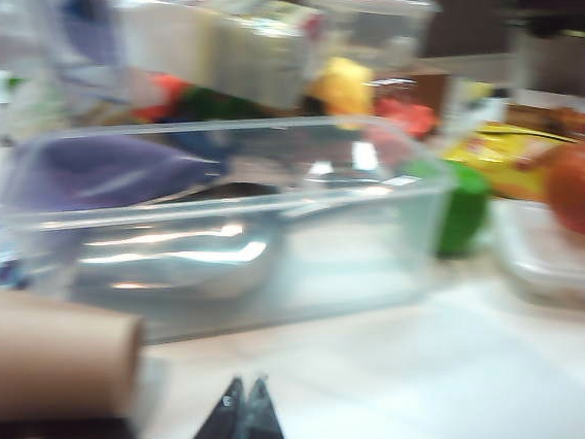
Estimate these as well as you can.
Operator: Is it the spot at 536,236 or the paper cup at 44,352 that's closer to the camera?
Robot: The paper cup at 44,352, by the look of it.
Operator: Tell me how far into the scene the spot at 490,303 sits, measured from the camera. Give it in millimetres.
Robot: 355 millimetres or so.
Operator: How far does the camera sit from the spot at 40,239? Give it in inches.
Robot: 10.2 inches or so.
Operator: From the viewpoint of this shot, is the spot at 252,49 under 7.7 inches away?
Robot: no
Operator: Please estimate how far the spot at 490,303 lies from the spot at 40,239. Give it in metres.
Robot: Around 0.308 metres.
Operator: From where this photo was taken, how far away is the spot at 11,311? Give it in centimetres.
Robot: About 23.8 centimetres from the camera.
